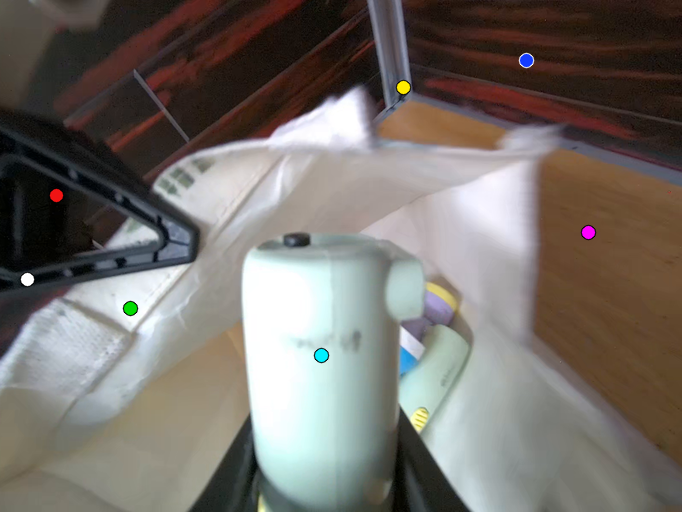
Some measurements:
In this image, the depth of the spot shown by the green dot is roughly 124 millimeters.
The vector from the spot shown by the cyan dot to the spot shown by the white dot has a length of 122 millimeters.
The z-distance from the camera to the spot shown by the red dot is 103 millimeters.
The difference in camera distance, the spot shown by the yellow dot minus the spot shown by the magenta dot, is 259 millimeters.
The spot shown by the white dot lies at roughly 98 millimeters from the camera.
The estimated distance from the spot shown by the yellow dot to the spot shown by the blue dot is 237 millimeters.
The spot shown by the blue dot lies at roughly 415 millimeters from the camera.
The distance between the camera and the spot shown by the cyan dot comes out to 60 millimeters.
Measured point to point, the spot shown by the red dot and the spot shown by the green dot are 52 millimeters apart.
